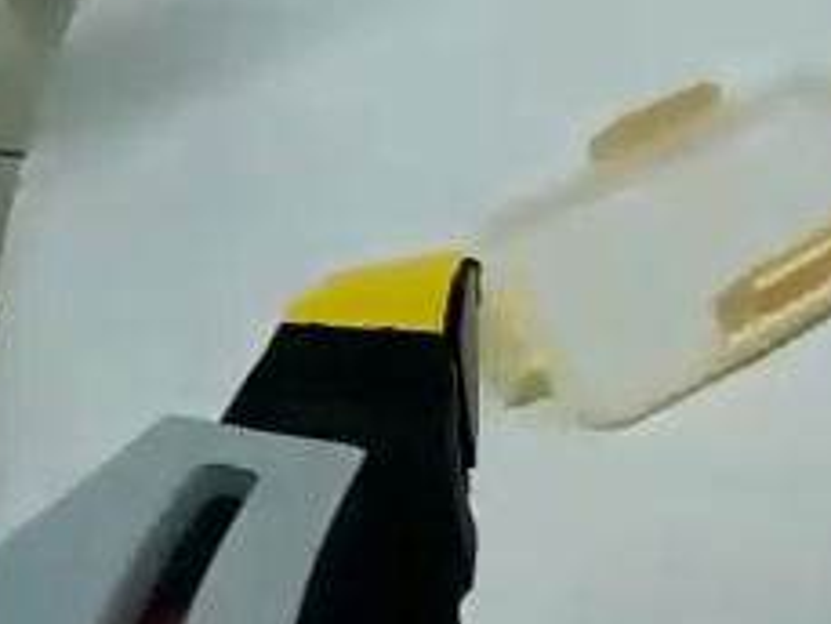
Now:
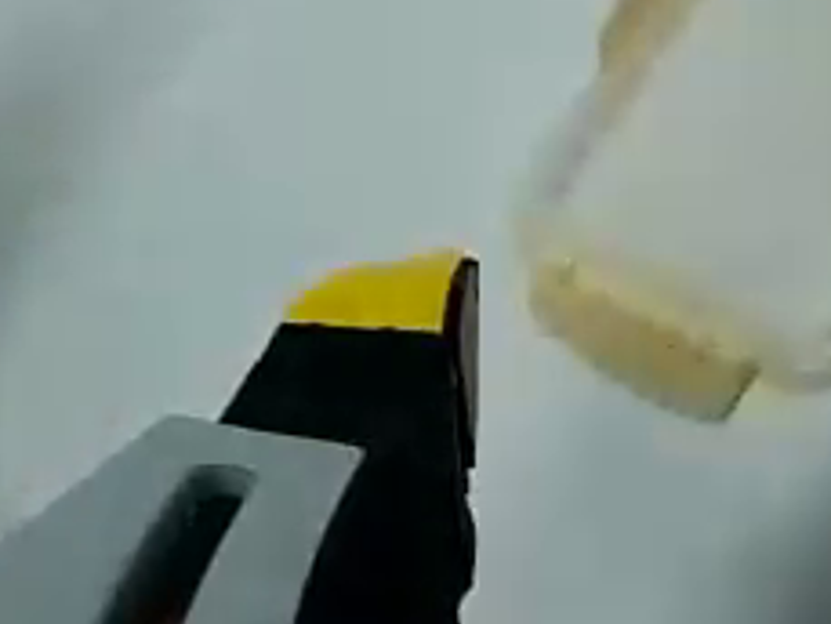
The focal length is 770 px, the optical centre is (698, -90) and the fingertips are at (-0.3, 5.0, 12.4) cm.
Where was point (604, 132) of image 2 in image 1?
[566, 208]
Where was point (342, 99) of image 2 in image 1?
[434, 110]
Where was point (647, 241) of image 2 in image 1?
[541, 285]
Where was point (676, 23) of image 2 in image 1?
[663, 161]
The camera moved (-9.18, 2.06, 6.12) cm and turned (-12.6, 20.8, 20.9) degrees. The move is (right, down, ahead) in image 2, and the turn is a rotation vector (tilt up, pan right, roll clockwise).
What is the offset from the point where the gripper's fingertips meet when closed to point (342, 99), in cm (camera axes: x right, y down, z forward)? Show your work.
In image 1: (434, 110)
Lens distortion: too large to triangulate
Depth ≈ 25.6 cm
Right of the camera ≈ -13.1 cm
Down from the camera ≈ 7.0 cm
From the fingertips = (right, down, depth) − fingertips = (-13.1, 7.0, 25.6) − (-0.3, 5.0, 12.4) = (-12.8, 2.0, 13.2) cm
Between the fingers? no
